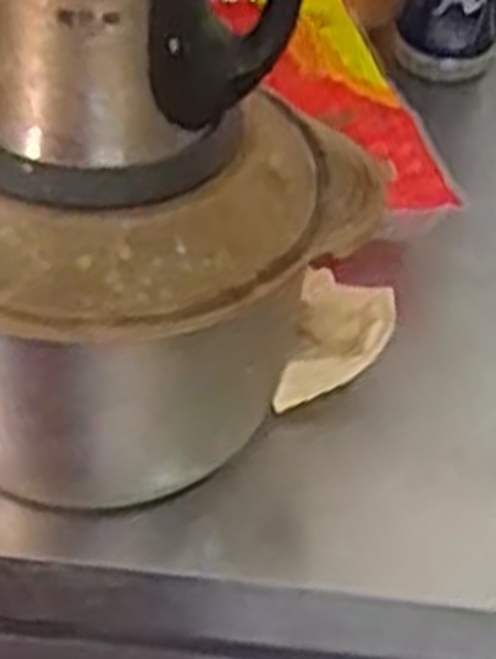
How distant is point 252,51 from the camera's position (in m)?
0.549

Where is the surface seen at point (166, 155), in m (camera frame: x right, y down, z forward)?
(-0.034, -0.072, 0.545)

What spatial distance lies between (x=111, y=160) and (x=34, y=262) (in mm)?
55

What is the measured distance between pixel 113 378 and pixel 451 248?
35.1 cm

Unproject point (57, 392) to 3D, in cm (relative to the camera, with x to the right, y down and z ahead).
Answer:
(-8.1, 2.7, 55.1)

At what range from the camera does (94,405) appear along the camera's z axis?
1.816 ft

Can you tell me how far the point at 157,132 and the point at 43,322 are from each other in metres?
0.092

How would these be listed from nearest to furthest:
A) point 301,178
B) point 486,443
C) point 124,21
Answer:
point 124,21
point 301,178
point 486,443

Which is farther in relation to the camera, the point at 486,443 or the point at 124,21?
the point at 486,443

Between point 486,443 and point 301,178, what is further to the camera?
point 486,443

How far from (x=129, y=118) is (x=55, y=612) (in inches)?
9.90

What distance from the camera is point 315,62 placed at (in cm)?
88.6

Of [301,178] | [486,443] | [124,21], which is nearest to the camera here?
[124,21]

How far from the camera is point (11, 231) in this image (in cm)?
52.0

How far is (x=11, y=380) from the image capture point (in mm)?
552

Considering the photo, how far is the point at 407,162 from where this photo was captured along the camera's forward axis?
0.792 meters

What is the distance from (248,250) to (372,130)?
26.4 centimetres

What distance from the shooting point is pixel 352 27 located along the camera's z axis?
928mm

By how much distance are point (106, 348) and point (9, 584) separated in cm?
15.8

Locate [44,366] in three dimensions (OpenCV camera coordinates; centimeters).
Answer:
(-8.4, 1.5, 53.6)

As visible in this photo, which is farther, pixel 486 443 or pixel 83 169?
pixel 486 443

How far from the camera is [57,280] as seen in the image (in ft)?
1.703

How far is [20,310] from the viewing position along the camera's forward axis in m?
0.518
